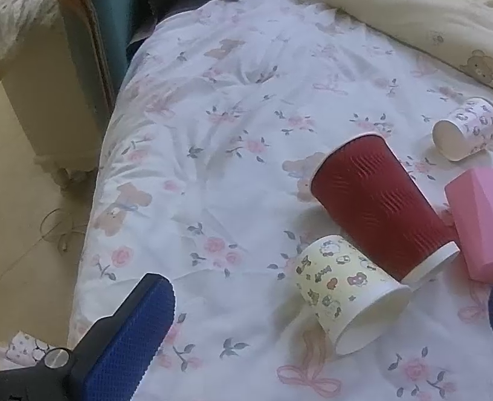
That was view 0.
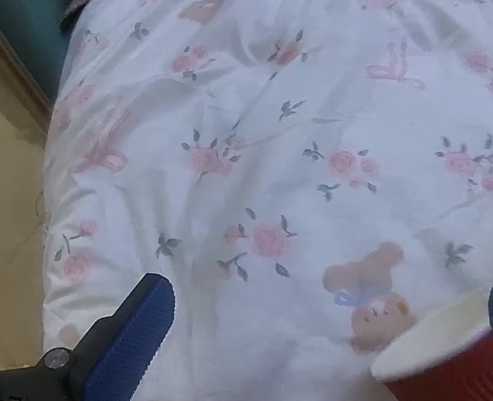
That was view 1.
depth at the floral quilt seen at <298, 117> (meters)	0.259
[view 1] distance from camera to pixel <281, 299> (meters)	0.214
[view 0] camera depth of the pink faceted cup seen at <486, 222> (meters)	0.273
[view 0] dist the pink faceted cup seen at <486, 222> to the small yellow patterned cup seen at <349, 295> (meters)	0.150
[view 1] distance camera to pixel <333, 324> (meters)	0.206
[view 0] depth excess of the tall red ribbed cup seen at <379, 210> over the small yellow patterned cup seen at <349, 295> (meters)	0.054
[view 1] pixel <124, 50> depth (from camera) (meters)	0.290
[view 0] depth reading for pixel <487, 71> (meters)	0.456
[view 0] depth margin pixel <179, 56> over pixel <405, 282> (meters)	0.260
